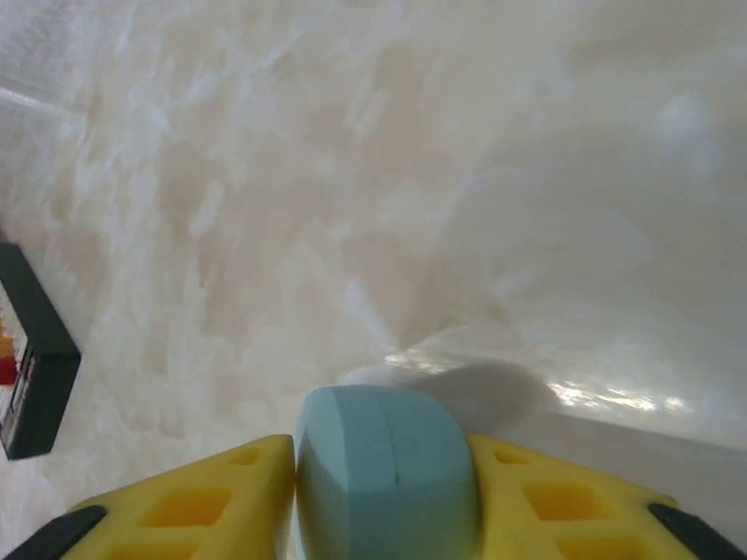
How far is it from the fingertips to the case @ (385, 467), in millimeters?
approx 15 mm
